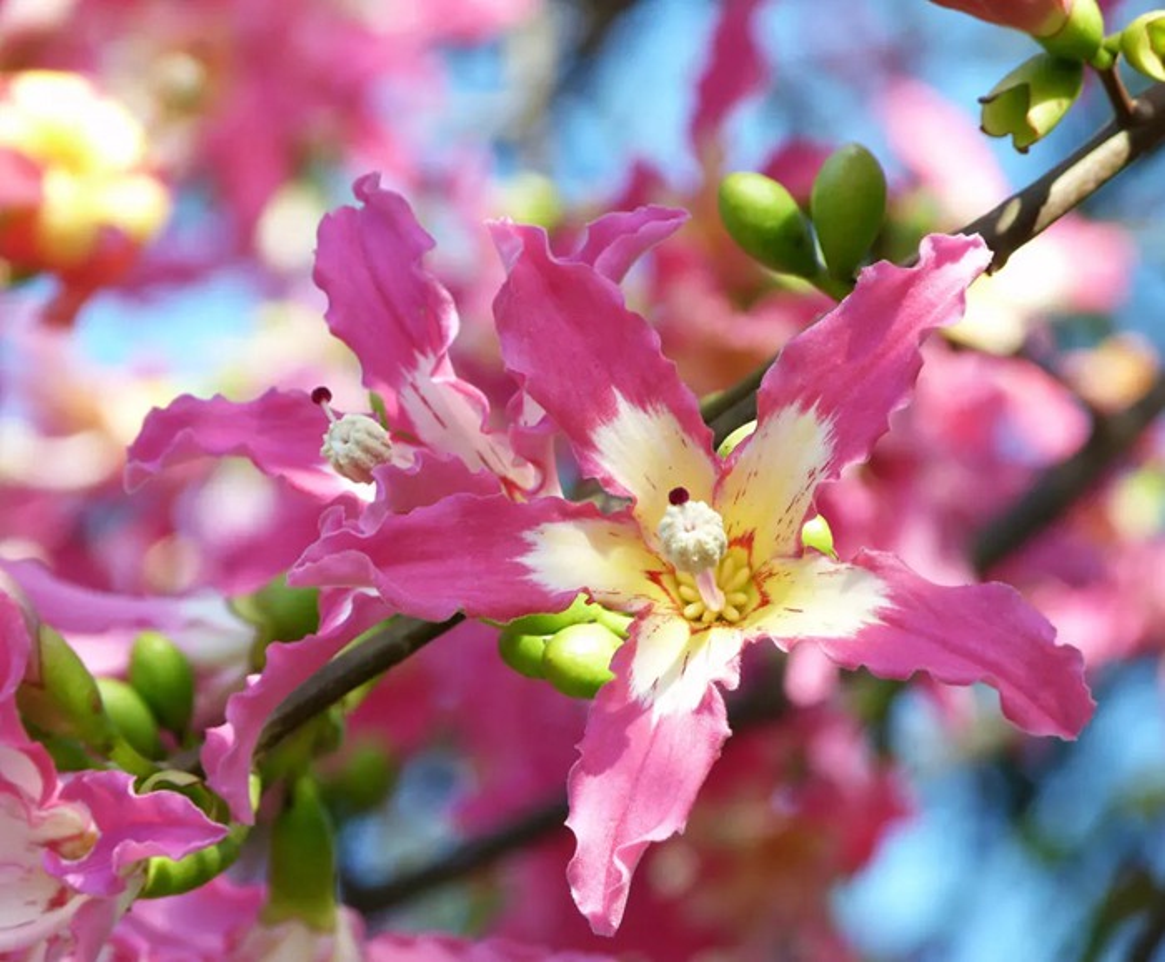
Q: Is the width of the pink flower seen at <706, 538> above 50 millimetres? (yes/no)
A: yes
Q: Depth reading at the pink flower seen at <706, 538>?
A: 433 millimetres
